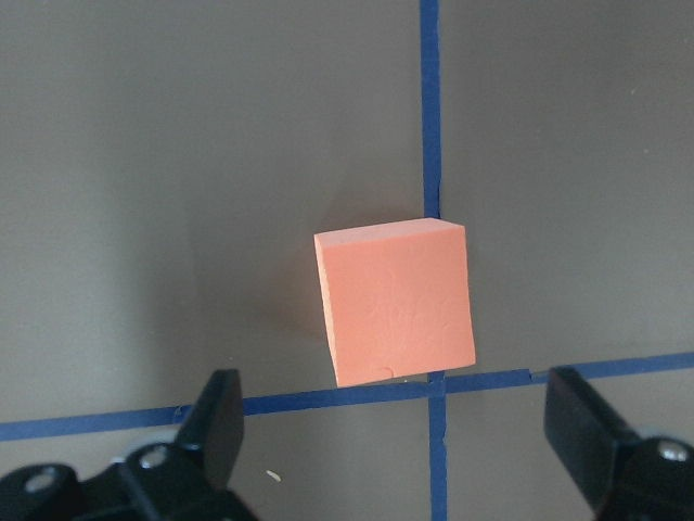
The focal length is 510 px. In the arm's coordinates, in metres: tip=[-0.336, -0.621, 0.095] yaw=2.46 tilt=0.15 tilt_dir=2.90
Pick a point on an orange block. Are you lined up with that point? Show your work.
Orange block: at (396, 303)
Going straight down, the gripper lands at: (368, 331)
Offset right in the picture ~ 0.012 m
Offset up in the picture ~ 0.012 m
Picture right, in the arm's axes = (cos(yaw), sin(yaw)) = (cos(2.46), sin(2.46)) = (-0.777, 0.630)
Picture up, in the arm's axes = (-sin(yaw), cos(yaw)) = (-0.630, -0.777)
Move = offset right * picture right + offset up * picture up = 0.012 * (-0.777, 0.630) + 0.012 * (-0.630, -0.777) = (-0.017, -0.002) m
Target = tip + move = (-0.336, -0.621) + (-0.017, -0.002) = (-0.353, -0.623) m
Distance to move = sqrt((-0.017)**2 + (-0.002)**2) = 0.017 m
Lined up (within 0.02 m)? 0.017 < 0.02, so yes
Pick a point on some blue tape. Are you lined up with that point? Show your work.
Blue tape: at (431, 109)
Going straight down, the gripper lands at: (368, 331)
Offset right in the picture ~ 0.042 m
Offset up in the picture ~ 0.101 m
Picture right, in the arm's axes = (cos(yaw), sin(yaw)) = (cos(2.46), sin(2.46)) = (-0.777, 0.630)
Picture up, in the arm's axes = (-sin(yaw), cos(yaw)) = (-0.630, -0.777)
Move = offset right * picture right + offset up * picture up = 0.042 * (-0.777, 0.630) + 0.101 * (-0.630, -0.777) = (-0.096, -0.052) m
Target = tip + move = (-0.336, -0.621) + (-0.096, -0.052) = (-0.432, -0.673) m
Distance to move = sqrt((-0.096)**2 + (-0.052)**2) = 0.109 m
Lined up (within 0.02 m)? 0.109 >= 0.02, so no
